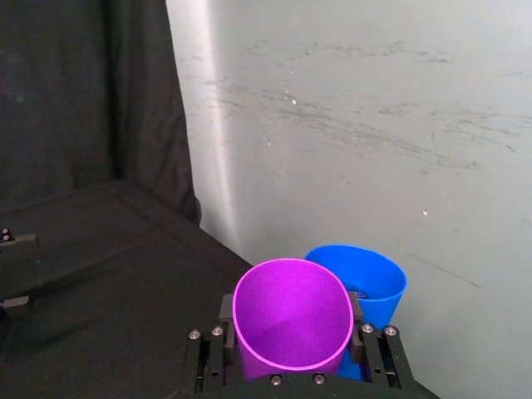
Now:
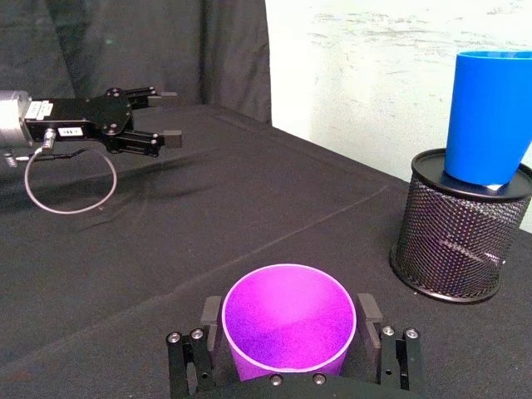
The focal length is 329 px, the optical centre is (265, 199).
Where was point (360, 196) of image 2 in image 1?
hidden
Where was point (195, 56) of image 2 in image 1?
[103, 133]
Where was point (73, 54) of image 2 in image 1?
out of view
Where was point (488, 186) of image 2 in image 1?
out of view
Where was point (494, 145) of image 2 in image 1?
hidden
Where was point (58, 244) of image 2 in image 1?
out of view
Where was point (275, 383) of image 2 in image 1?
on the gripper
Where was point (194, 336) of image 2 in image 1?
on the gripper
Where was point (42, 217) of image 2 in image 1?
out of view
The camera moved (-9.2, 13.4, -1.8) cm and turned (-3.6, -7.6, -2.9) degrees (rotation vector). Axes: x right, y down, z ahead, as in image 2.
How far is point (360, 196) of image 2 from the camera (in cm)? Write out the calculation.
Same point in image 1: hidden, so can't triangulate
Depth ≈ 41.3 cm
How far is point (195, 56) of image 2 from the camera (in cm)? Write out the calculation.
Same point in image 1: (103, 133)
Lens distortion: small
Corrected for the turn = (103, 133) rotated by (3.6, 7.6, 2.9) degrees = (156, 109)
Shift in y = 109 − 56 = 53 px
Pixels from centre = 109 − 199 = -90 px
Depth = (focal length × move down − pixels from centre × move ahead) / shift = (329 × 13.4 − (-90) × (-1.8)) / 53 = (4408.6 − 162) / 53 = 4246.6 / 53 = 80.1 cm
